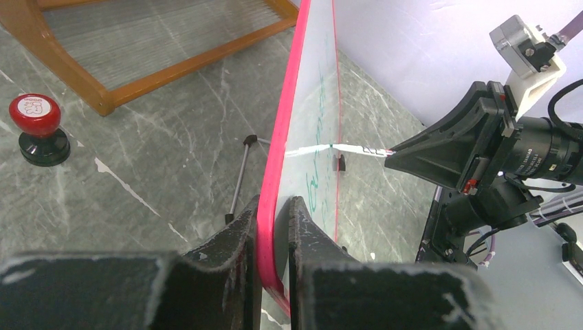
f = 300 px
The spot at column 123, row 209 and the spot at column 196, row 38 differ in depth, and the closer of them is the spot at column 123, row 209.
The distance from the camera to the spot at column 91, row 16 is 424 mm.
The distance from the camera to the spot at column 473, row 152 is 278 mm.
